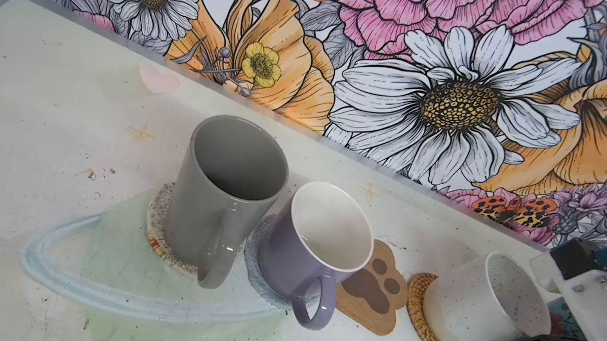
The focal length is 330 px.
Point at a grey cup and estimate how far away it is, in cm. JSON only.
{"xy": [234, 169], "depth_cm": 30.9}
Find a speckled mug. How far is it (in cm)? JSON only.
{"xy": [485, 309], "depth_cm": 33.4}
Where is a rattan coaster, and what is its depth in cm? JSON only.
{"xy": [419, 321], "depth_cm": 40.6}
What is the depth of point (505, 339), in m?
0.343
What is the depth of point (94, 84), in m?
0.391
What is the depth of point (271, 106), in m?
0.534
